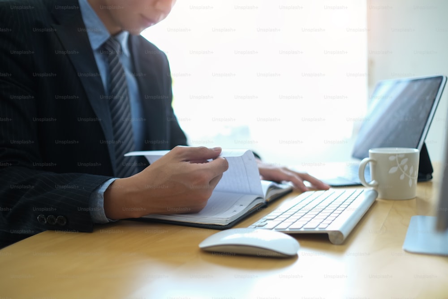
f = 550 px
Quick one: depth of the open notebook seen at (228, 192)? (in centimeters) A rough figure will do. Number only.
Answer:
89
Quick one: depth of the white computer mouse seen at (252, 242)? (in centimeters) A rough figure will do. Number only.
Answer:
65
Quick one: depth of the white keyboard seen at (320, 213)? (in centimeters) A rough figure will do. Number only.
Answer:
75
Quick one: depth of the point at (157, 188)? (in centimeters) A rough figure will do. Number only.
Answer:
78
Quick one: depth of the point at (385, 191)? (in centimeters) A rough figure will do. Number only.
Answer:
87
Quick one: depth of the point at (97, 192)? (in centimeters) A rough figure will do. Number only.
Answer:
79
